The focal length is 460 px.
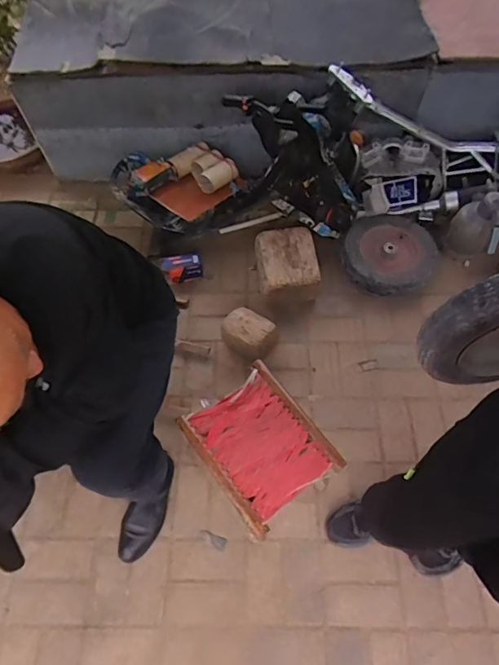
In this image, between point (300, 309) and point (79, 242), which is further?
point (300, 309)

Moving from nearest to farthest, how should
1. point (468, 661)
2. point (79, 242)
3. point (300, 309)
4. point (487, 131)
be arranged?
point (79, 242)
point (468, 661)
point (300, 309)
point (487, 131)

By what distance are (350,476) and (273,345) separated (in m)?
0.44

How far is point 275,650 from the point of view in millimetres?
1082

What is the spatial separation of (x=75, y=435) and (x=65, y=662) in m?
0.67

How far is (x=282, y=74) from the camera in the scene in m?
1.36

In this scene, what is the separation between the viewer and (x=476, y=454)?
58.3 cm

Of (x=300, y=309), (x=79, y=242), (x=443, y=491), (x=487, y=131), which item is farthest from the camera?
(x=487, y=131)

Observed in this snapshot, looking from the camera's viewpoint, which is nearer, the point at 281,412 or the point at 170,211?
the point at 281,412

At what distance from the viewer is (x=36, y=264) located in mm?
615

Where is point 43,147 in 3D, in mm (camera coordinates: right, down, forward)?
(-725, -651, 1606)

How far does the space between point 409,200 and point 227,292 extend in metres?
0.70

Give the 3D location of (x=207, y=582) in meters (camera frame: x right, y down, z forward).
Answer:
(-0.106, 0.630, 1.149)

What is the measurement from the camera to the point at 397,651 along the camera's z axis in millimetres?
1083

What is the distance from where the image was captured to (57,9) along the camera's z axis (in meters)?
1.50

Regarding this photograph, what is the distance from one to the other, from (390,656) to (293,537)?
1.111 ft

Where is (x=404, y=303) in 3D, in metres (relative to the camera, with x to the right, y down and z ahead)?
(0.503, -0.094, 1.485)

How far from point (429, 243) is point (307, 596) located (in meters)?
1.12

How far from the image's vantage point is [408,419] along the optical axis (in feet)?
4.36

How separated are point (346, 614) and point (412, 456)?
1.442 ft

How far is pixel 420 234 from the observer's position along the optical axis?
1.52 meters

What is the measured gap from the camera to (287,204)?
4.747ft
